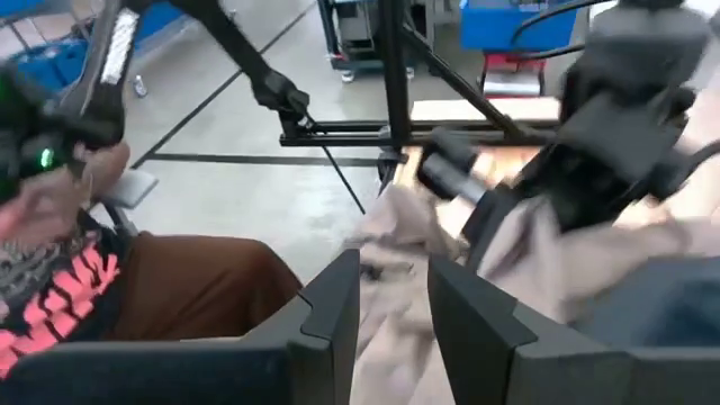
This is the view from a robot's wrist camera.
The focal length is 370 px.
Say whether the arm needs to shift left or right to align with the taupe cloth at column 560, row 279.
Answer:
right
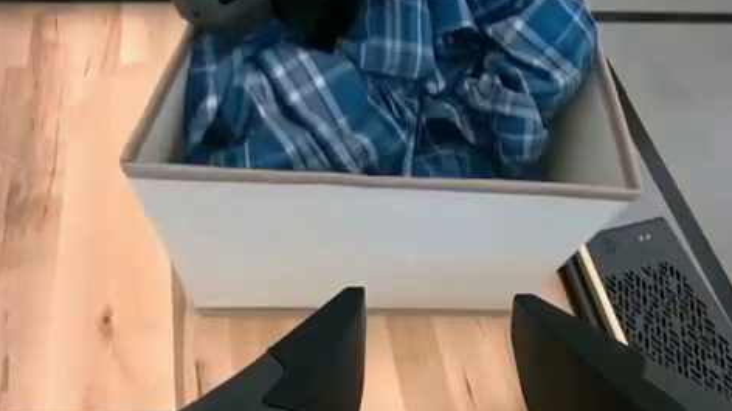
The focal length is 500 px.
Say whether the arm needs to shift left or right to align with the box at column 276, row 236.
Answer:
left
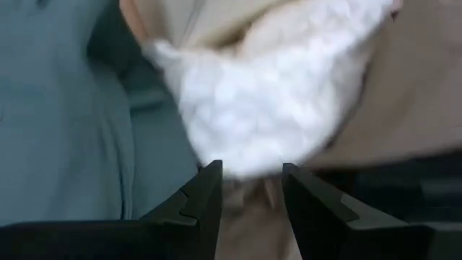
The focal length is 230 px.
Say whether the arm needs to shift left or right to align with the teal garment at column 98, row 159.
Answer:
left
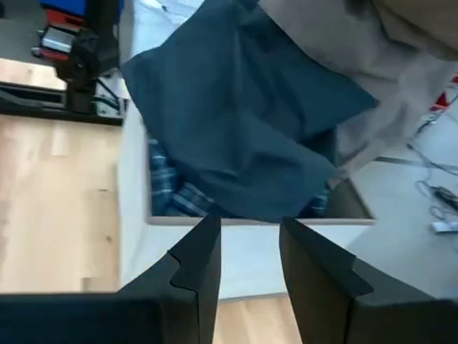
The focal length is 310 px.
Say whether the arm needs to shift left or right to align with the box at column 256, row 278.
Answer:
right
